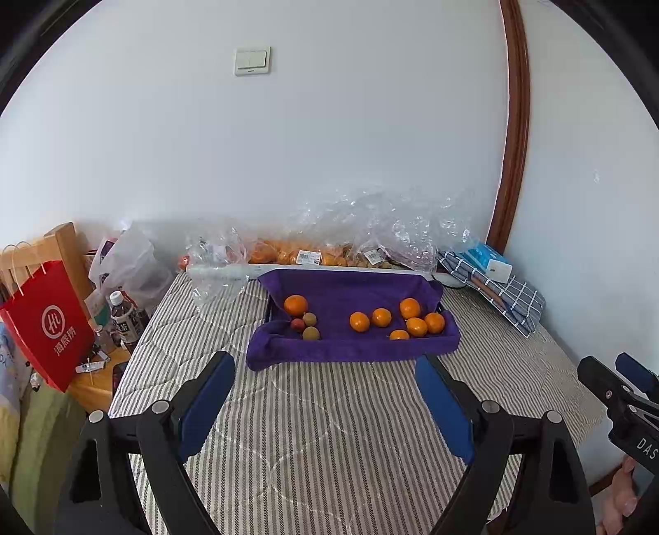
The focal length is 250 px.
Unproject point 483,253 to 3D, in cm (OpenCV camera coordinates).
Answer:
(42.6, -8.6, 58.3)

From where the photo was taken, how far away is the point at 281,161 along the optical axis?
567 millimetres

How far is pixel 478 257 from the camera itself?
0.602 metres

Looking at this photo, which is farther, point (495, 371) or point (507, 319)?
point (507, 319)

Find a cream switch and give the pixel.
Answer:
(252,61)

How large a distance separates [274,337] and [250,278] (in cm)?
22.6

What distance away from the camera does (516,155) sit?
56.2 centimetres

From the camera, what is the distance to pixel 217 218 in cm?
61.8

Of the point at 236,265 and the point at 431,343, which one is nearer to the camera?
the point at 431,343

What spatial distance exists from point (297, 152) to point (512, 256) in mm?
747

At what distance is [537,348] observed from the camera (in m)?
0.401

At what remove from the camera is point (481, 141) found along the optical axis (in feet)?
1.888

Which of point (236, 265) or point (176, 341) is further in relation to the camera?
point (236, 265)

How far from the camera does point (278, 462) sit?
0.234 metres

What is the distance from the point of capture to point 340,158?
579 millimetres

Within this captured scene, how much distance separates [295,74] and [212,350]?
2.075ft

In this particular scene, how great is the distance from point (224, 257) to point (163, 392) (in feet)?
0.967

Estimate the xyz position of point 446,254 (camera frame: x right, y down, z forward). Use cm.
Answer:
(30.3, -7.7, 58.0)
